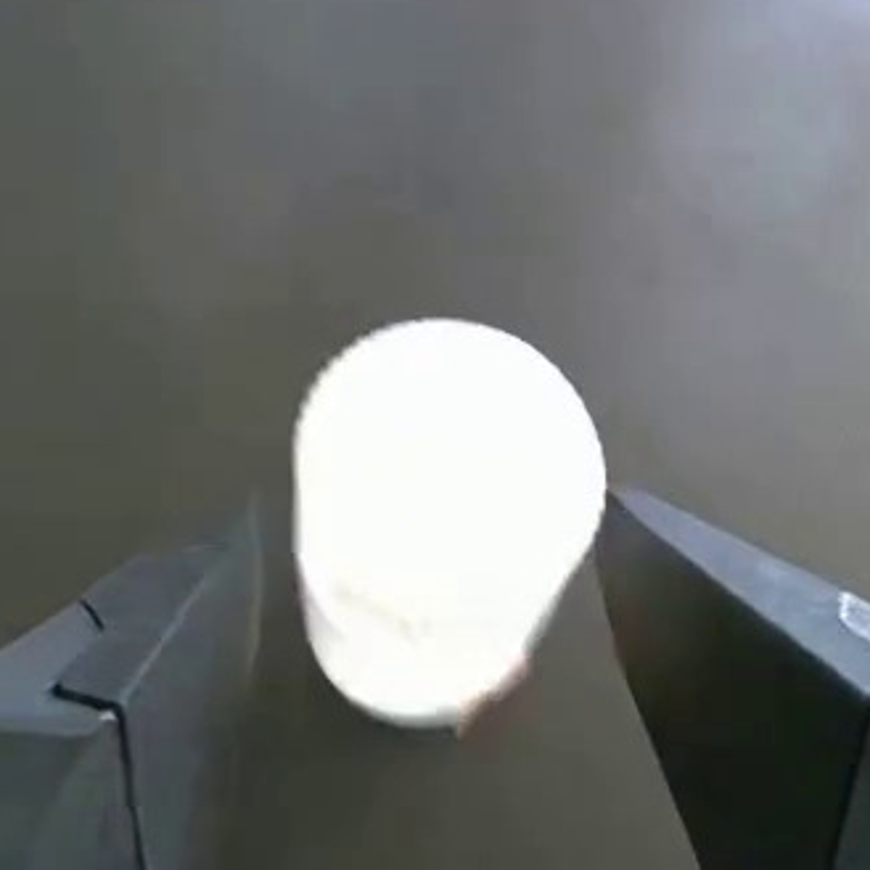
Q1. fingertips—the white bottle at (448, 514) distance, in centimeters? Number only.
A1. 2.4

